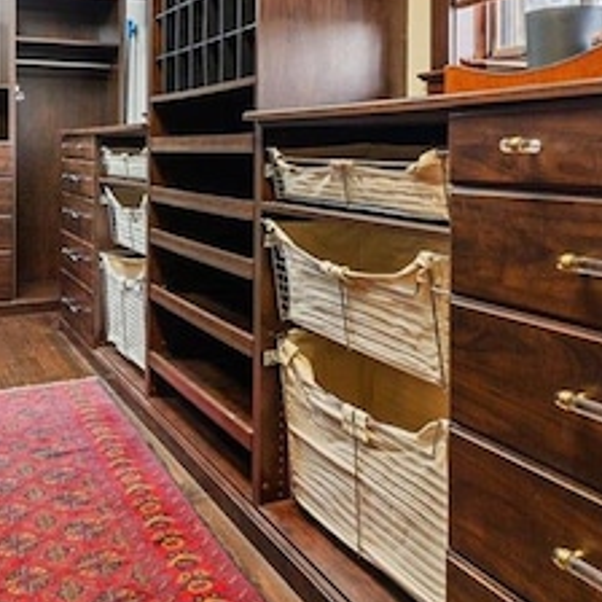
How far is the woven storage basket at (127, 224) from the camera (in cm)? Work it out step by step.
Endpoints: (134, 192), (134, 254)
Real span ≈ 24.7 cm
Span in the image = 254 - 192 = 62 px
Focal length ≈ 780 px
Distance from the camera = focal length · real span / span in the image = 780 · 24.7 / 62 = 310.7 cm
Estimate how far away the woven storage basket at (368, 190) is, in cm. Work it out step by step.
Endpoints: (272, 185), (447, 186)
Real span ≈ 34.0 cm
Span in the image = √((447 - 272)² + (186 - 185)²) = 175 px
Distance from the camera = focal length · real span / span in the image = 780 · 34.0 / 175 = 151.5 cm
